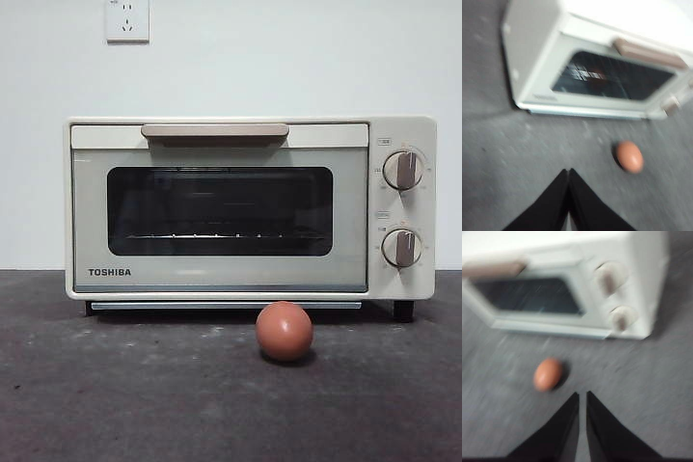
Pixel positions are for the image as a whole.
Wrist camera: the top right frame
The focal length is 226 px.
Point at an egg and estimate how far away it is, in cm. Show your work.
Location: (629, 156)
Edges: (622, 142), (637, 172)
Size in the image = sqrt((637 - 622)^2 + (172 - 142)^2) = 34 px
Real size: about 6.3 cm
Depth = focal length * real size / size in the image = 226 * 6.3 / 34 = 41.9 cm
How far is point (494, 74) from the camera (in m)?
0.43
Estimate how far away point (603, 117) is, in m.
0.49
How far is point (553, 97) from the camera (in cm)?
37.6
